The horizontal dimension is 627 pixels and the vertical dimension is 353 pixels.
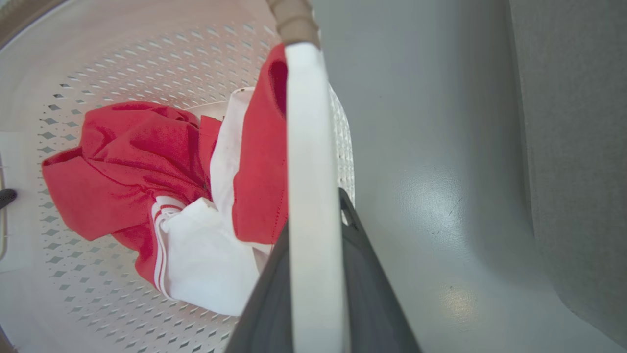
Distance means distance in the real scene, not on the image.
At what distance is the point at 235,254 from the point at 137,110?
13.6cm

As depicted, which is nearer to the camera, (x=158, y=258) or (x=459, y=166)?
(x=158, y=258)

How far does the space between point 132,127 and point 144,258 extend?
0.100m

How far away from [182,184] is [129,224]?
0.047 metres

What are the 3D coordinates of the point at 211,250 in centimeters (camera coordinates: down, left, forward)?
(5.0, 6.9, 16.2)

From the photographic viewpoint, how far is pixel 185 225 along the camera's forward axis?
0.528 feet

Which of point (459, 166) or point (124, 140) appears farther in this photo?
point (459, 166)

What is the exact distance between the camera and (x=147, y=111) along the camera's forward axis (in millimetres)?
181

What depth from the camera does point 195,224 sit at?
6.33 inches

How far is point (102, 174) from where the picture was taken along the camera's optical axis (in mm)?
165

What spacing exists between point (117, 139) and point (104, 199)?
1.74 inches

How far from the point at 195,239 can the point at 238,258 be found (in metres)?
0.033

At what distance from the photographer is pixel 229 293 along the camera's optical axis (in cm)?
16.5

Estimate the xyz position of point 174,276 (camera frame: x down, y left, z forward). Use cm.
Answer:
(7.2, 10.0, 17.0)

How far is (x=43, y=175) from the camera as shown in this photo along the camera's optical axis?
0.165 meters

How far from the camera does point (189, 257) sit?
0.165m

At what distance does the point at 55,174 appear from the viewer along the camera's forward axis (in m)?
0.166

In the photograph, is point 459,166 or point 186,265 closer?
point 186,265

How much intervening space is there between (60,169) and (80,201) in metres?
0.028

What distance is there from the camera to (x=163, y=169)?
0.173m

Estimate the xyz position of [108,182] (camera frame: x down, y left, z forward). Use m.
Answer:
(0.004, 0.145, 0.165)
